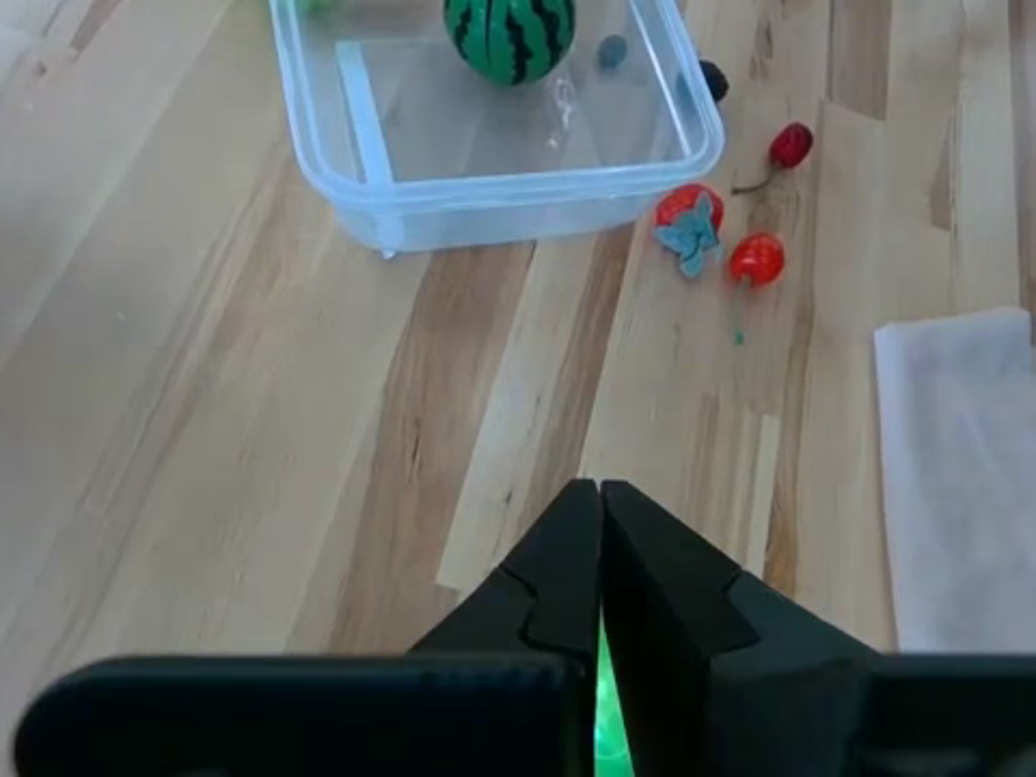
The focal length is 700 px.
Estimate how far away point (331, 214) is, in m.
0.305
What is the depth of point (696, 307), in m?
0.331
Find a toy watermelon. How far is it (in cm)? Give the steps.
Location: (510, 33)
Endpoints: (454, 42), (570, 42)
Apparent span = 570 - 454 = 116 px
Real span ≈ 5.4 cm
Depth = focal length × real span / apparent span = 700 × 5.4 / 116 = 32.6 cm
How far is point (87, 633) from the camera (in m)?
0.231
